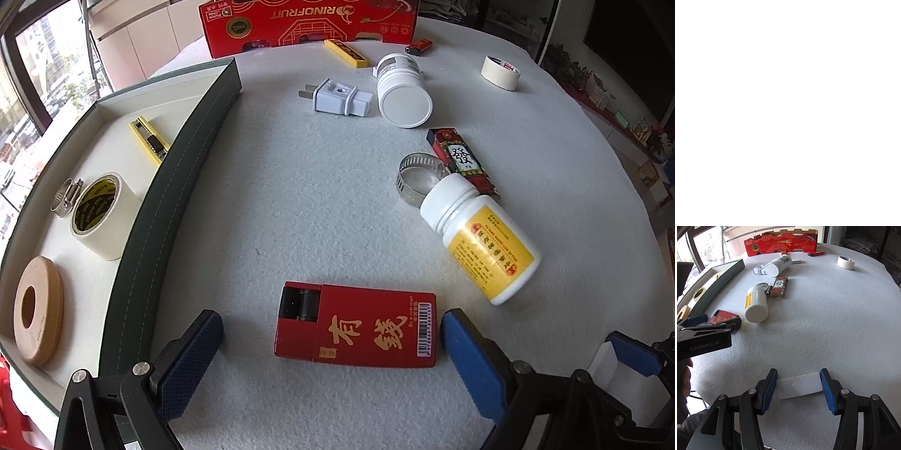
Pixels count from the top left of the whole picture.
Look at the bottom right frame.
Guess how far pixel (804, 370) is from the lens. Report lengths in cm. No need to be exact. Roughly 12 cm.
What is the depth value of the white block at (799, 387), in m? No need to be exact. Roughly 0.11 m.
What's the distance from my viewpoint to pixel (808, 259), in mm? Roughly 267 mm.
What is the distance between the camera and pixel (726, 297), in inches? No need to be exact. Roughly 8 in.
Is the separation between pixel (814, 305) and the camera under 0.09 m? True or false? False.
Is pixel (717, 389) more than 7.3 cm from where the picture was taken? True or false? True.
